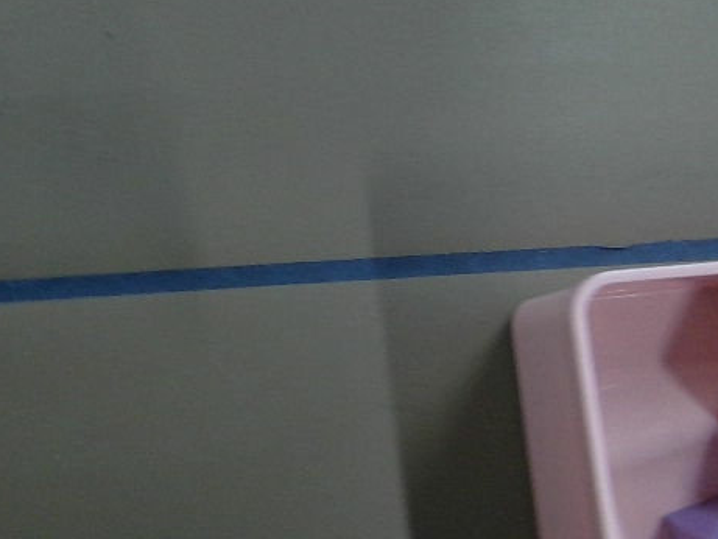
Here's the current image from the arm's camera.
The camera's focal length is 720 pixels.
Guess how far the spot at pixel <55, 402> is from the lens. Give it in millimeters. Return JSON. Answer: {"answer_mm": 317}
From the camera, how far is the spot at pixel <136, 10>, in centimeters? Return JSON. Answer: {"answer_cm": 32.8}
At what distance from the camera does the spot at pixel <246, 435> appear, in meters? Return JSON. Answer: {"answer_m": 0.324}
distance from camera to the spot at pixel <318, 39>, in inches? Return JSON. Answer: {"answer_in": 13.2}
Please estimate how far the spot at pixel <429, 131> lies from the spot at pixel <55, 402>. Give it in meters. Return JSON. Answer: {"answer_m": 0.207}
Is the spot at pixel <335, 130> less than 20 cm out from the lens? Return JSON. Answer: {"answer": false}
